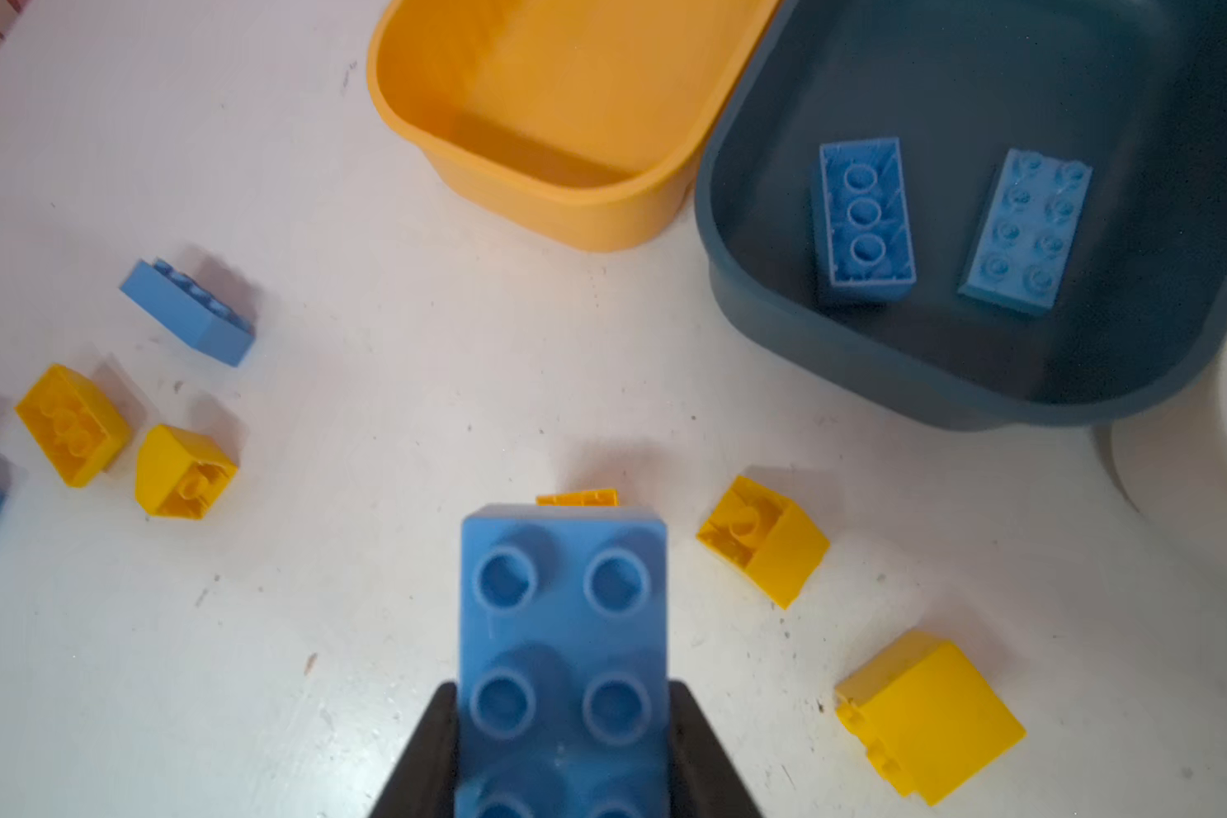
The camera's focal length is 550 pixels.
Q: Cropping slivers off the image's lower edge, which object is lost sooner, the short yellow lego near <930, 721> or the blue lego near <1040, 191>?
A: the short yellow lego
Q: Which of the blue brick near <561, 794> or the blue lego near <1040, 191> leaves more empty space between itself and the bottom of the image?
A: the blue lego
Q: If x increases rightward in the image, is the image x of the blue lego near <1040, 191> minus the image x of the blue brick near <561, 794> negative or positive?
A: positive
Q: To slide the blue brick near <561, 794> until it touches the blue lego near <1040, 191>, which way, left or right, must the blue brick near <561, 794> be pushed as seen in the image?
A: right
